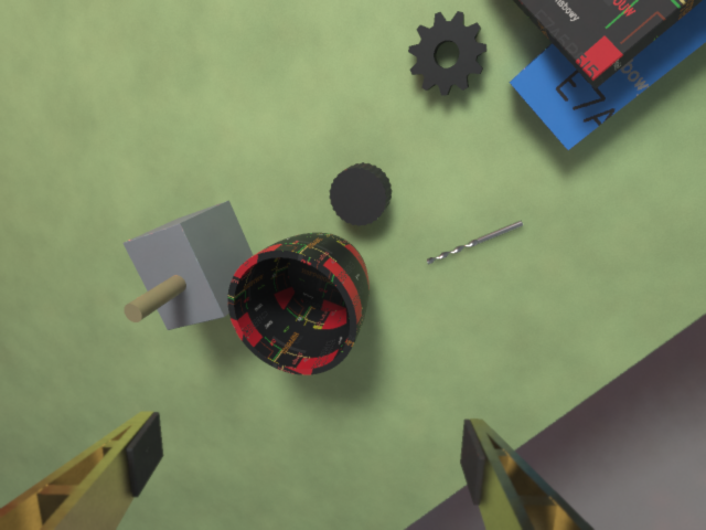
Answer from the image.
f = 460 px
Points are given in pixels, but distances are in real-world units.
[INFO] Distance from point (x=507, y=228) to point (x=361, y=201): 94 millimetres
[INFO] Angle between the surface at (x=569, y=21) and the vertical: 69°
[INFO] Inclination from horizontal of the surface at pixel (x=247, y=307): 87°
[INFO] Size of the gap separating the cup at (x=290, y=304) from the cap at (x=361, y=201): 14 millimetres
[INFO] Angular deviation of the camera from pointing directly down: 27°
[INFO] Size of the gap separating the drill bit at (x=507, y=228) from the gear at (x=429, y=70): 86 millimetres
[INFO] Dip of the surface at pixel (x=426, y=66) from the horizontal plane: 0°
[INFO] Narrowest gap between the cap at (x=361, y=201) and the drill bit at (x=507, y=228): 44 millimetres
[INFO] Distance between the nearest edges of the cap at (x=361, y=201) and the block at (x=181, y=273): 83 millimetres
